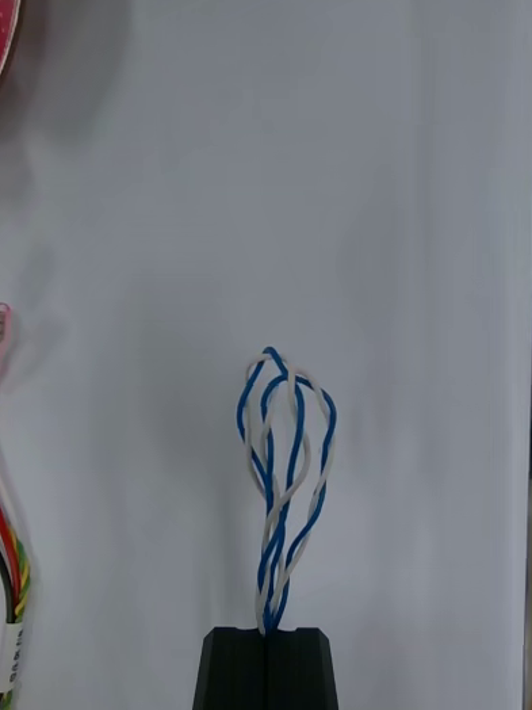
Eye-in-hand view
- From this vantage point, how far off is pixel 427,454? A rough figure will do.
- about 13 centimetres
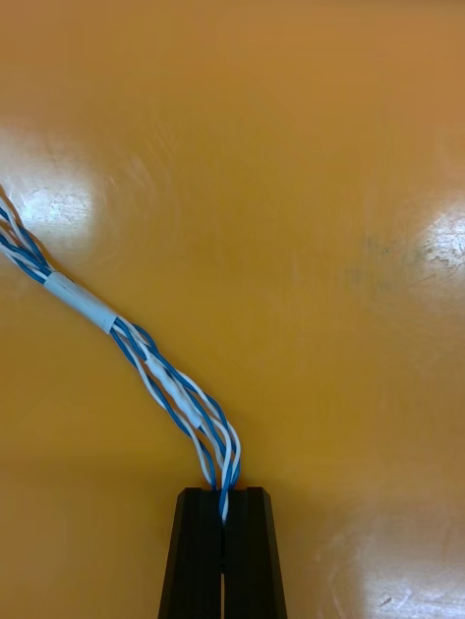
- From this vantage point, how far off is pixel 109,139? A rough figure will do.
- about 10 centimetres
